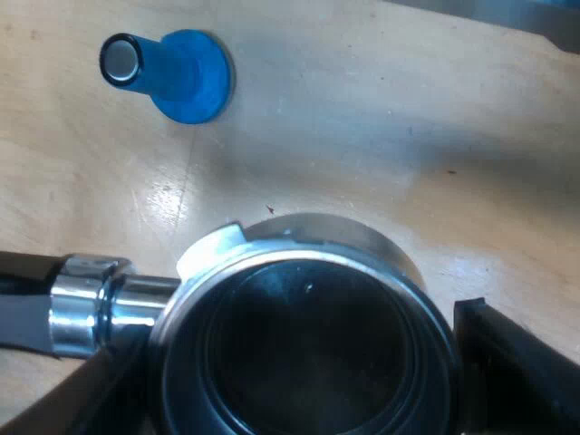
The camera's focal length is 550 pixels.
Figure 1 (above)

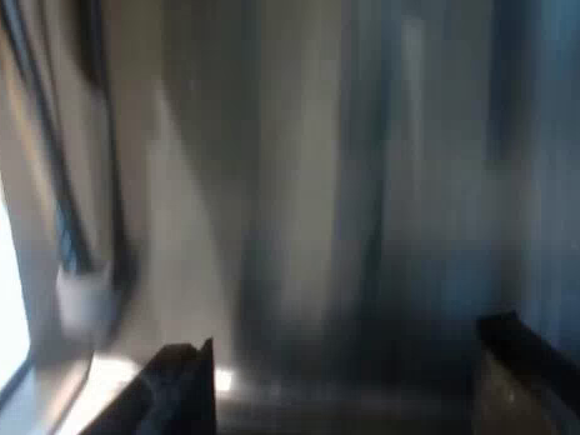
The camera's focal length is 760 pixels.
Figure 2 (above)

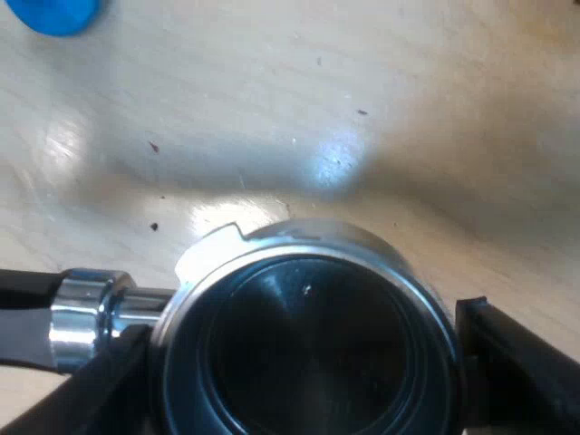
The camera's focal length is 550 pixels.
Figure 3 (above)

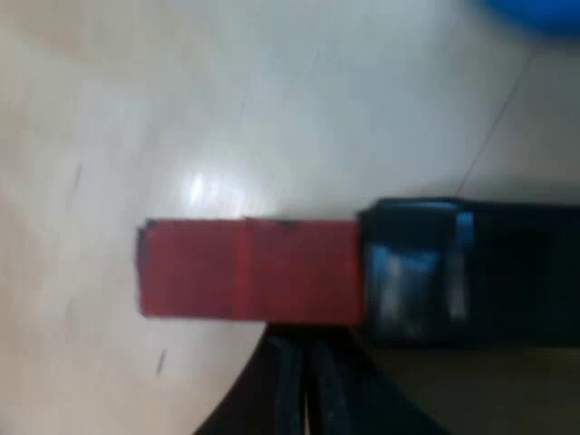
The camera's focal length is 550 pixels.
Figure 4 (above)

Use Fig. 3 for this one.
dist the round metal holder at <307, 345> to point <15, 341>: 7.0 cm
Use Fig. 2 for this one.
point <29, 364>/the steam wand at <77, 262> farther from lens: point <29, 364>
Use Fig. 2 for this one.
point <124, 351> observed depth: 21.2 cm
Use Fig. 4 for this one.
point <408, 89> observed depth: 12.0 cm
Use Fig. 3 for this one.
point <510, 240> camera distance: 24.3 cm
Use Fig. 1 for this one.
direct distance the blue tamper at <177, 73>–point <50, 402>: 22.5 cm
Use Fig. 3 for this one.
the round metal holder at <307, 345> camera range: 12.2 cm
